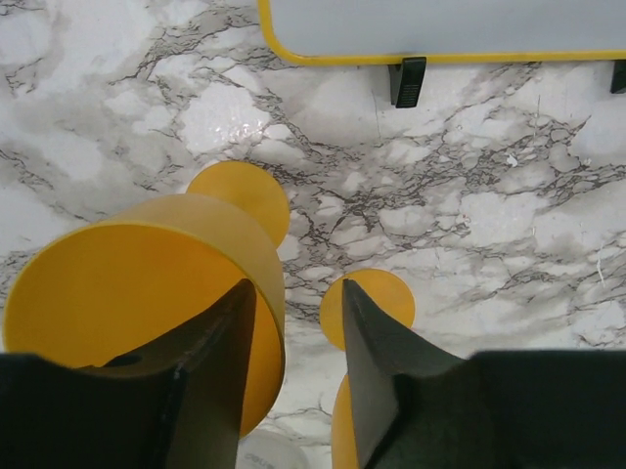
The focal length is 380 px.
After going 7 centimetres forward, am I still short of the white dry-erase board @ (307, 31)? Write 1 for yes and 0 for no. 1
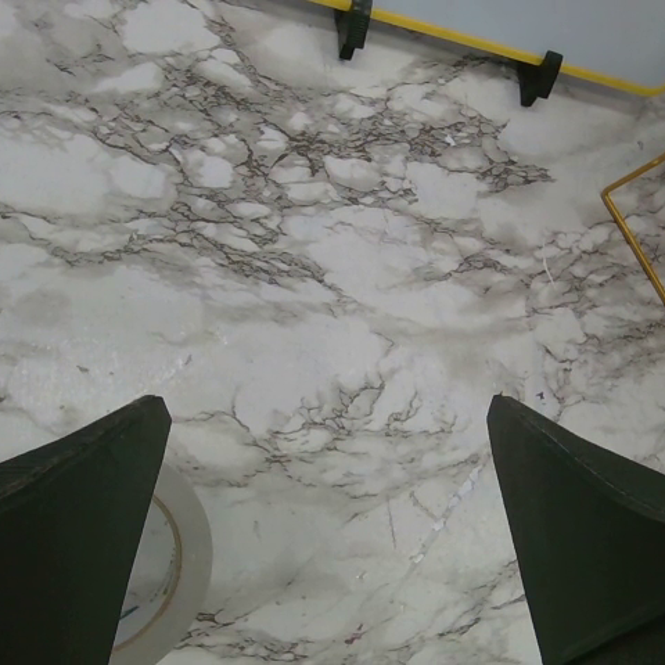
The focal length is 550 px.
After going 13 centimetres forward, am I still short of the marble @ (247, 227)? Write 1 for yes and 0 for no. 1
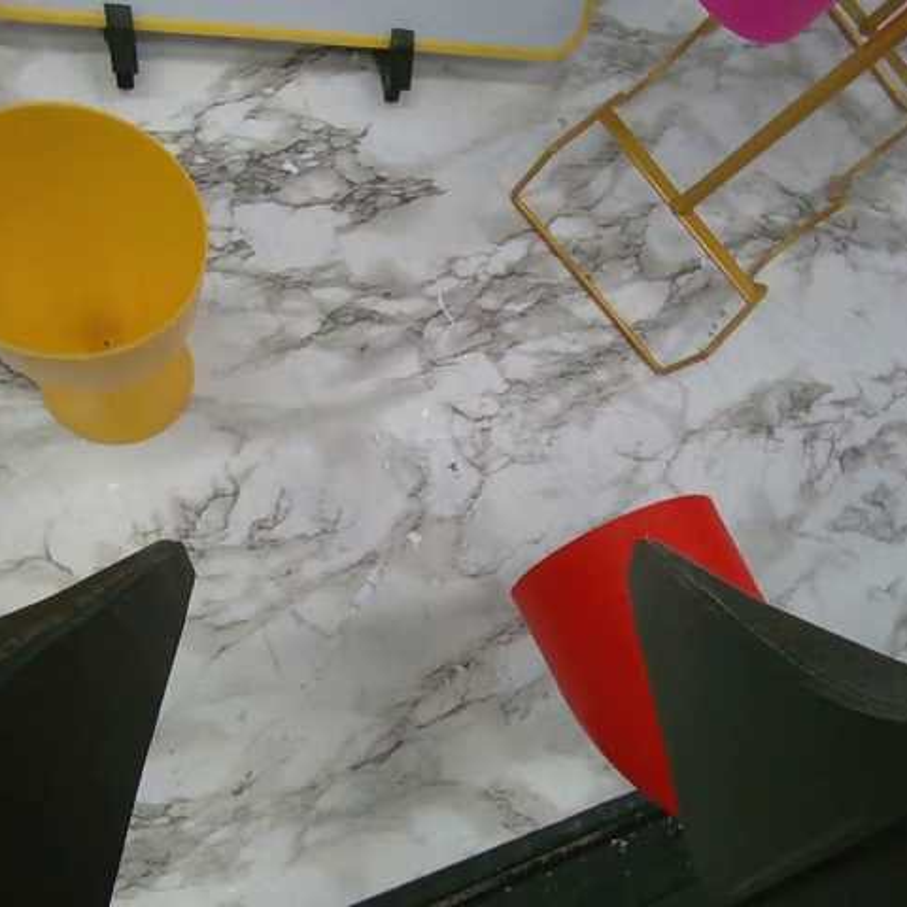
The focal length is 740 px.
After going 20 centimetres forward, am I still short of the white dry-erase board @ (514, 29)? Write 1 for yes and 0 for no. 1
